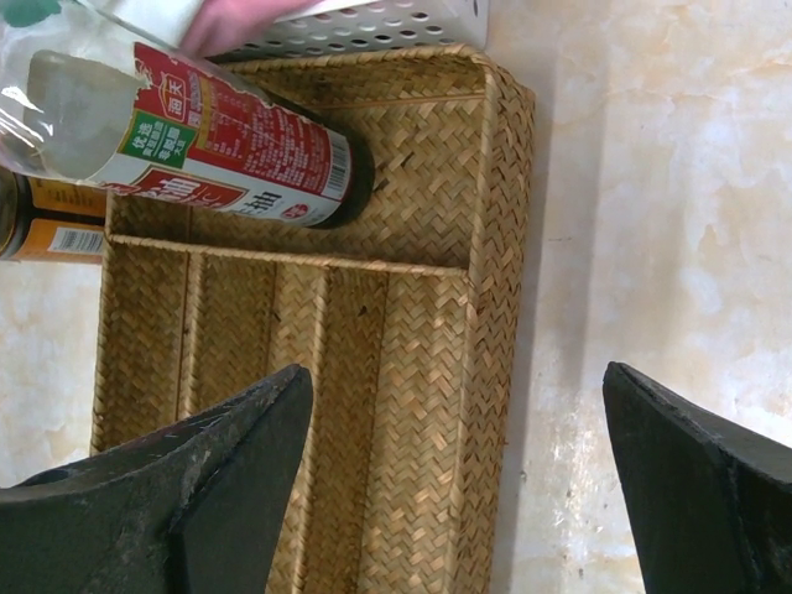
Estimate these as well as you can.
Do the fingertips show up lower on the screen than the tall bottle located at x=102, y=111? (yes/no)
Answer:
yes
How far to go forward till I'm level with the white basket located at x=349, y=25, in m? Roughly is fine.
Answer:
around 0.19m
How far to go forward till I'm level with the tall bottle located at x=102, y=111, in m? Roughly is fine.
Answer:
around 0.08m
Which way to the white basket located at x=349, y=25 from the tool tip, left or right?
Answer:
left
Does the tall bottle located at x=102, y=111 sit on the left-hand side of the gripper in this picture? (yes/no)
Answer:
yes
